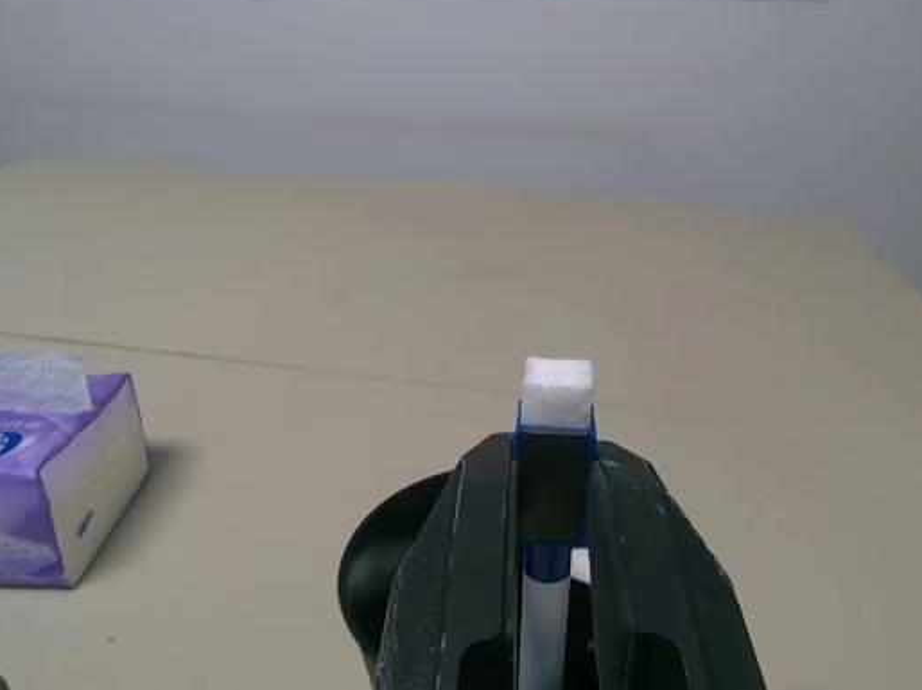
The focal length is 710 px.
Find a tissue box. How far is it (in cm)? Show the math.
Location: (20, 493)
Edges: (29, 414), (29, 585)
Apparent size = 585 - 414 = 171 px
True size ≈ 7.6 cm
Depth = focal length * true size / apparent size = 710 * 7.6 / 171 = 31.6 cm
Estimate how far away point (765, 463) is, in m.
0.439
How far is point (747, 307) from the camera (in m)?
0.683
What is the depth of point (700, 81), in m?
1.009
